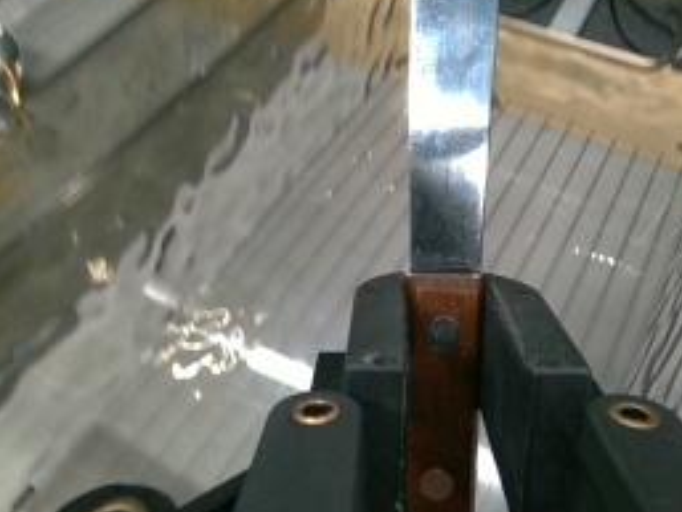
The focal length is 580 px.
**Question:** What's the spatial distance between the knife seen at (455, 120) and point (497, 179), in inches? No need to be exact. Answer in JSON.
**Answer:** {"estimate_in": 6}

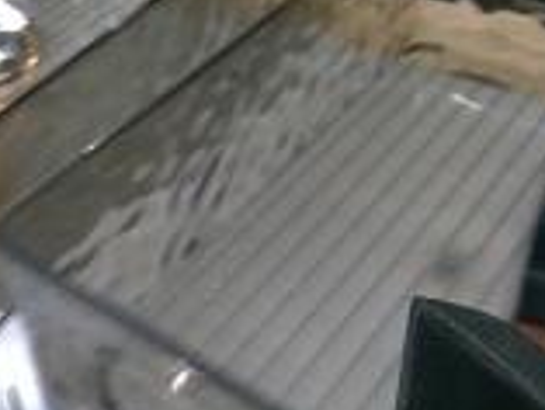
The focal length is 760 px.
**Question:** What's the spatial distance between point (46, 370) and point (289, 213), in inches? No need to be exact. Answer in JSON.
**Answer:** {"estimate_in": 5}

